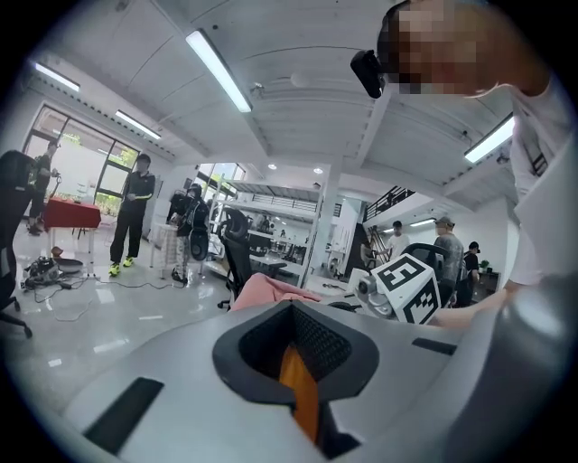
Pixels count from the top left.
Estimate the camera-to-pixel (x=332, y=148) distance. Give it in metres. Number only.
2.31

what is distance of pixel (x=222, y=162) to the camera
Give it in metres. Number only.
3.26

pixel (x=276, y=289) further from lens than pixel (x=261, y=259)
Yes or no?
No.

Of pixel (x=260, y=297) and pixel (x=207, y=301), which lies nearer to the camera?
pixel (x=260, y=297)

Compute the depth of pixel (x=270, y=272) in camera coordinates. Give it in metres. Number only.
1.47

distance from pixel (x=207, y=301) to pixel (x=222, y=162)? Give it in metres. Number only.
3.38

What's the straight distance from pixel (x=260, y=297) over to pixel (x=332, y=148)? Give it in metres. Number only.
2.79

